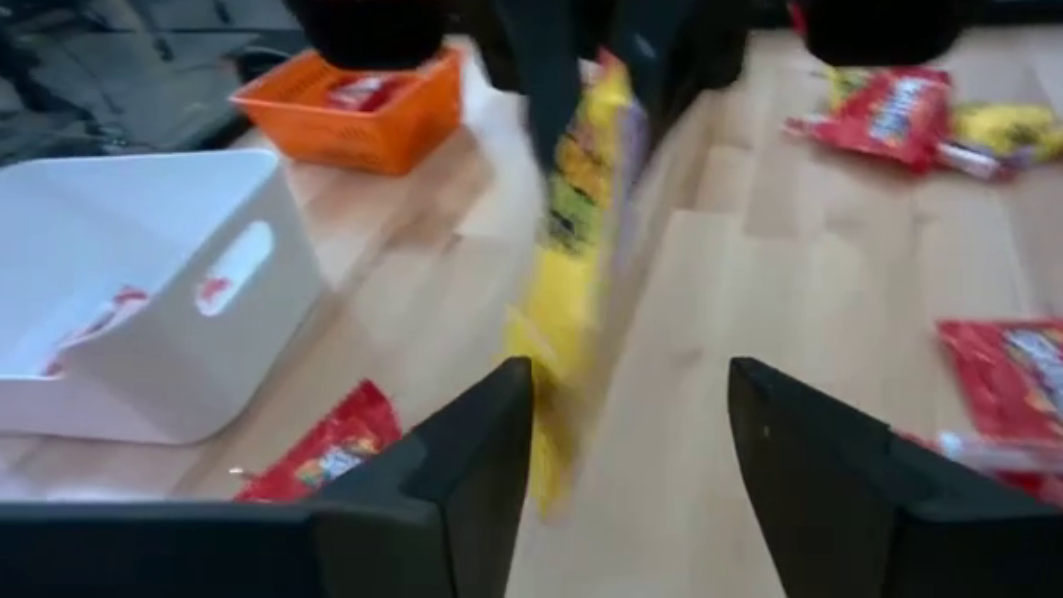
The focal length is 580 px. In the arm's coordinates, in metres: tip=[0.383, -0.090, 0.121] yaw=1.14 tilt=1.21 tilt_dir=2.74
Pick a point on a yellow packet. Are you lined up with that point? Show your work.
Yellow packet: at (557, 316)
Going straight down, the gripper lands: below the picture
Offset right in the picture ≈ -0.014 m
Offset up in the picture ≈ 0.004 m
Picture right, in the arm's axes = (cos(yaw), sin(yaw)) = (cos(1.14), sin(1.14)) = (0.418, 0.909)
Picture up, in the arm's axes = (-sin(yaw), cos(yaw)) = (-0.909, 0.418)
Move = offset right × picture right + offset up × picture up = -0.014 × (0.418, 0.909) + 0.004 × (-0.909, 0.418) = (-0.009, -0.011) m
Target = tip + move = (0.383, -0.090) + (-0.009, -0.011) = (0.374, -0.101) m
Distance to move = √((-0.009)² + (-0.011)²) = 0.014 m
Lined up (within 0.02 m)? 0.014 < 0.02, so yes
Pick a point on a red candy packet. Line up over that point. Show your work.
Red candy packet: at (352, 433)
Going straight down, the gripper lands: below the picture
Offset right in the picture ≈ -0.117 m
Offset up in the picture ≈ 0.073 m
Picture right, in the arm's axes = (cos(yaw), sin(yaw)) = (cos(1.14), sin(1.14)) = (0.418, 0.909)
Picture up, in the arm's axes = (-sin(yaw), cos(yaw)) = (-0.909, 0.418)
Move = offset right × picture right + offset up × picture up = -0.117 × (0.418, 0.909) + 0.073 × (-0.909, 0.418) = (-0.115, -0.076) m
Target = tip + move = (0.383, -0.090) + (-0.115, -0.076) = (0.268, -0.166) m
Distance to move = √((-0.115)² + (-0.076)²) = 0.138 m
Lined up already (within 0.02 m)? 0.138 ≥ 0.02, so no
